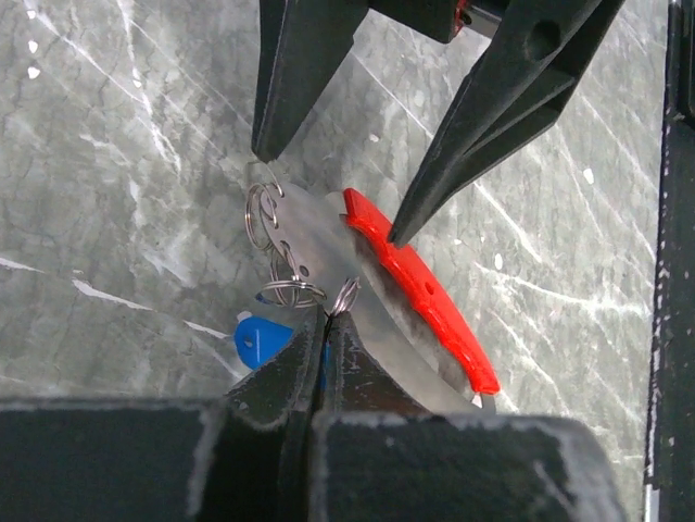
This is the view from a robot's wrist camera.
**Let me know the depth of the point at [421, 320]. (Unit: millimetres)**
About 222 mm from the camera.

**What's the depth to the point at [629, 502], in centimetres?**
The point at [629, 502] sits about 26.4 cm away.

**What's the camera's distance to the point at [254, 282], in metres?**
Roughly 0.195 m from the viewpoint.

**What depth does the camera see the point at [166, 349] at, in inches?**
The point at [166, 349] sits about 6.9 in away.

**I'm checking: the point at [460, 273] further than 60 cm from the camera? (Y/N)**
N

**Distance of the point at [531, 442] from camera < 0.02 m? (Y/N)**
N

